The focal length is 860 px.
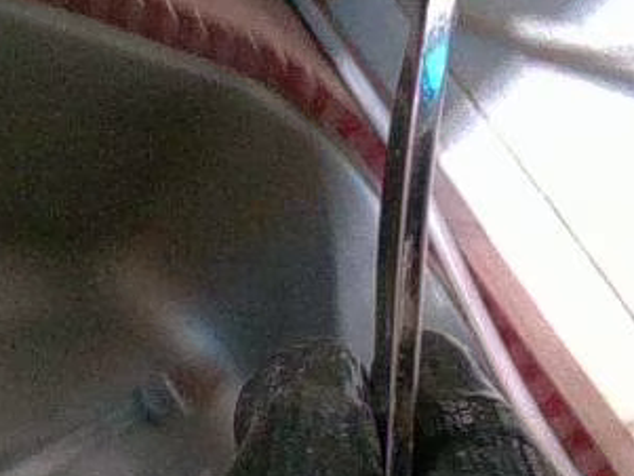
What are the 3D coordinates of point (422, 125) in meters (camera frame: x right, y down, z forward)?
(0.009, -0.010, 0.077)

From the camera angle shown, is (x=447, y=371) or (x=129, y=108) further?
(x=129, y=108)

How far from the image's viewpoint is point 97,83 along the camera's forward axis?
1.097 feet

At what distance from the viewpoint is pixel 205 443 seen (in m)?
0.43

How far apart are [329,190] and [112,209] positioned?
106 millimetres

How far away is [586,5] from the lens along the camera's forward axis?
1.522 ft

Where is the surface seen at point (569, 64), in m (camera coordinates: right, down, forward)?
(0.133, -0.091, 0.464)

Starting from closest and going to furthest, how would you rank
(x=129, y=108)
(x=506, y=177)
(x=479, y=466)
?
1. (x=479, y=466)
2. (x=129, y=108)
3. (x=506, y=177)

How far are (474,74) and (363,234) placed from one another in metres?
0.13

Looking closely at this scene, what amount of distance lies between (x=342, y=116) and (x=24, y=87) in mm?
168

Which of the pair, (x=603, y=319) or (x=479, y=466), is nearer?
(x=479, y=466)

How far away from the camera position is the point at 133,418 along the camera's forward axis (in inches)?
15.95

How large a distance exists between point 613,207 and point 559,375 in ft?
0.32

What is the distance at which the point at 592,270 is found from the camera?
0.46m

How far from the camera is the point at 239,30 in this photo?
0.39m

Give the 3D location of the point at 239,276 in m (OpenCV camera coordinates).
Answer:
(-0.041, 0.021, 0.443)

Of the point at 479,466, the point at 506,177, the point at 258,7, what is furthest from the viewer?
the point at 506,177

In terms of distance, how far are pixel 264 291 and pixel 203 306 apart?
35 mm

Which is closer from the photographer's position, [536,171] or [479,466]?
[479,466]

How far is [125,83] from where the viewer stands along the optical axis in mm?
344

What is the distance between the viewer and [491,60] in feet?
1.59

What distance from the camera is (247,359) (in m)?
0.45

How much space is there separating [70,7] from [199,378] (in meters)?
0.21
